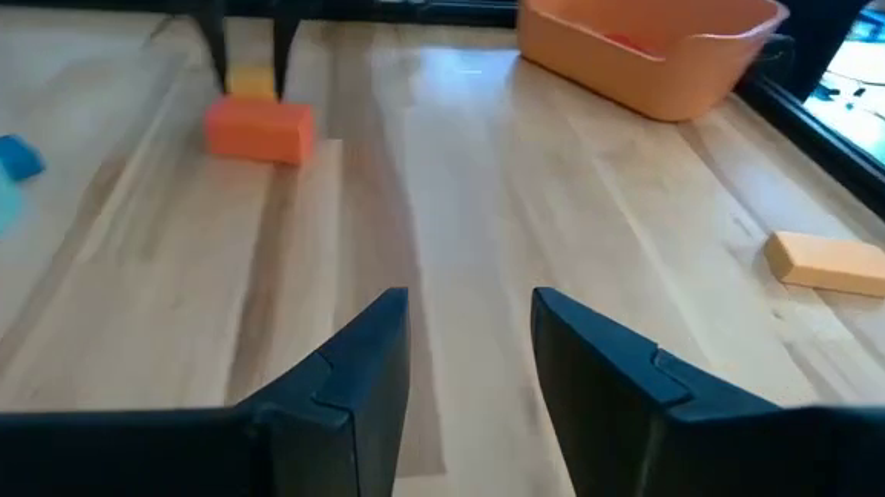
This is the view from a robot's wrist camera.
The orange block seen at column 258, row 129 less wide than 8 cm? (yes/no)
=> Yes.
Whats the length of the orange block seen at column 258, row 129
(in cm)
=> 6.6 cm.
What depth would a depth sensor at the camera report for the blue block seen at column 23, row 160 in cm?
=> 28.4 cm.
